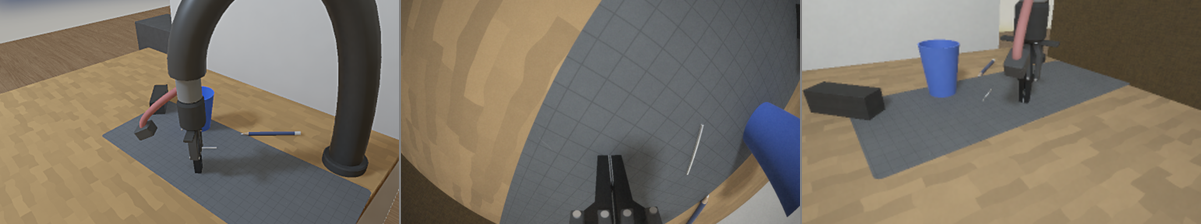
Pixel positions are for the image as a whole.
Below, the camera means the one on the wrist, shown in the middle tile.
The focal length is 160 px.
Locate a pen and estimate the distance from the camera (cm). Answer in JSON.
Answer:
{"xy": [698, 210], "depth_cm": 18.6}

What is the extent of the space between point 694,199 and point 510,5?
287 millimetres

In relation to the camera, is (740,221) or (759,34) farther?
(740,221)

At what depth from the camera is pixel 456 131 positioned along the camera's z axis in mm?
114

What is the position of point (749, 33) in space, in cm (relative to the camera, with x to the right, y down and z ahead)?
(11.9, -6.2, 7.9)

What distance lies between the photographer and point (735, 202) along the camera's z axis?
223 mm

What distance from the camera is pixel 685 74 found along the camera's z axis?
9.7cm

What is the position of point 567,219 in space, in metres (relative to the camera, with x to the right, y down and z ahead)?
(-0.046, 0.148, 0.186)

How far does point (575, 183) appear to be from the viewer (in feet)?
0.47

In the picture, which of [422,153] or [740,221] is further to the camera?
[740,221]

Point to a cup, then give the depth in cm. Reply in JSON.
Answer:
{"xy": [768, 151], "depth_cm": 8.5}

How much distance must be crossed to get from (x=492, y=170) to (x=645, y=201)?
177 mm

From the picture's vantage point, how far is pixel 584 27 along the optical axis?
0.271ft

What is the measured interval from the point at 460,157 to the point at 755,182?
0.47 metres

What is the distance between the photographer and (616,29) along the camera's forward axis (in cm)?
8.4

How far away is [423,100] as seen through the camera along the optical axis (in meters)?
0.10

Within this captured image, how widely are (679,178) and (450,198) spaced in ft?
1.83

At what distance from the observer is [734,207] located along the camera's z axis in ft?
0.77

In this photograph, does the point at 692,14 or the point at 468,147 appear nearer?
the point at 692,14
